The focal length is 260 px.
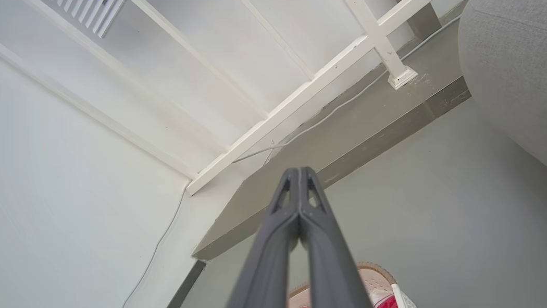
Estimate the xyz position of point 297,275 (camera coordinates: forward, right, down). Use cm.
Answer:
(65.2, 6.3, 31.4)

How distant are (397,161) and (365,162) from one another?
0.319 ft

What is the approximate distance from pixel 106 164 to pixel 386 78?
0.959m

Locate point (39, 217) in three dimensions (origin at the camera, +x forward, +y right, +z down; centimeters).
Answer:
(79.1, -70.9, 19.1)

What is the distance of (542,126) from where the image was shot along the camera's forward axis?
0.859ft

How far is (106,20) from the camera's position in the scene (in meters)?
0.776

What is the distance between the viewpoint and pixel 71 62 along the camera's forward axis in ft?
2.685

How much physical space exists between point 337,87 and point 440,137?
0.454 meters

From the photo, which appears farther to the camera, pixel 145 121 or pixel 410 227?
pixel 145 121

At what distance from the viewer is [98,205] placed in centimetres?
86.9

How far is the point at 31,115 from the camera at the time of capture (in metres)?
0.783

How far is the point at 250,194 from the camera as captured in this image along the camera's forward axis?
3.252ft

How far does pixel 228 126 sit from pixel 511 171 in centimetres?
91.0

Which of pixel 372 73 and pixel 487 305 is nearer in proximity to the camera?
pixel 487 305

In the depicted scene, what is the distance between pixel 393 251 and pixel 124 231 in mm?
864

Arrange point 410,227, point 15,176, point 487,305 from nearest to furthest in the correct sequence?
1. point 487,305
2. point 410,227
3. point 15,176

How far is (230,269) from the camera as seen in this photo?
0.915 metres

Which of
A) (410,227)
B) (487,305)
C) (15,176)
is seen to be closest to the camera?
(487,305)

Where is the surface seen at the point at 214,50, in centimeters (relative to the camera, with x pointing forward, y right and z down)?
(92.4, -20.9, -36.8)

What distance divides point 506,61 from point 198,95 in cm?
92.8

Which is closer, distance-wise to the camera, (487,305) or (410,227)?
(487,305)

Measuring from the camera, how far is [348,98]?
2.926 ft

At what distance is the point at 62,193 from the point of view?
81.9cm
